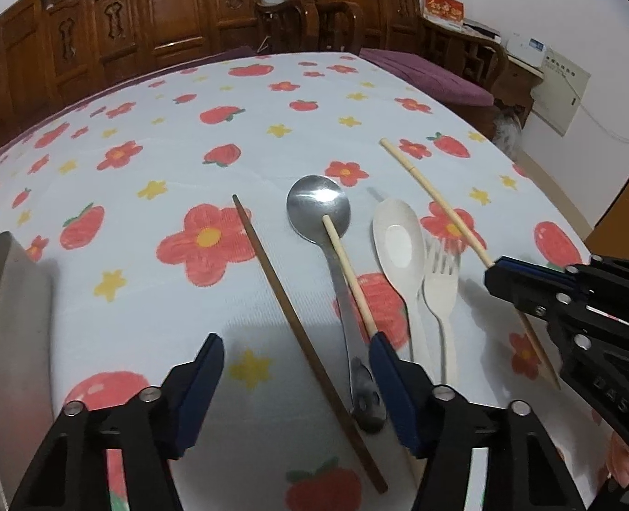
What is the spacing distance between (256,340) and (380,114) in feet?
0.977

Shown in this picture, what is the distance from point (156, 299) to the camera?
0.490 feet

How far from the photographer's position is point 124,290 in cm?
15.0

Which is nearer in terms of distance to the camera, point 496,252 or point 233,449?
point 233,449

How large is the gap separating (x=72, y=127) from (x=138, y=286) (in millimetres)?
406

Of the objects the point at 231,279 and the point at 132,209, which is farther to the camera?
the point at 132,209

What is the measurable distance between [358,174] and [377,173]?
18mm

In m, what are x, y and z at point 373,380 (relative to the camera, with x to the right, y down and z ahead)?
(0.030, 0.062, 0.131)

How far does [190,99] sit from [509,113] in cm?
159.9

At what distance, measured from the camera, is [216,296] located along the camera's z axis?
0.154 metres

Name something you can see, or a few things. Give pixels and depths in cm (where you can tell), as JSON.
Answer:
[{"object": "metal tray", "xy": [22, 303]}, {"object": "metal spoon", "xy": [319, 211], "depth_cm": 18.1}, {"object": "dark brown chopstick", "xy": [294, 322], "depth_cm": 14.9}, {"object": "white fork", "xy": [441, 280], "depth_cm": 17.1}]

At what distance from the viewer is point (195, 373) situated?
8.2 centimetres

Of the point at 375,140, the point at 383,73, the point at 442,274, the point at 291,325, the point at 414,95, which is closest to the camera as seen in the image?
the point at 291,325

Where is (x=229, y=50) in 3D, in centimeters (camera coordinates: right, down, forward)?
(-32.5, -82.8, 87.8)

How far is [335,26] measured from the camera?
620mm

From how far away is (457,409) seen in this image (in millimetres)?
64

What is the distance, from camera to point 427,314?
0.157m

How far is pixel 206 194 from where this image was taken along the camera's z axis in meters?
0.205
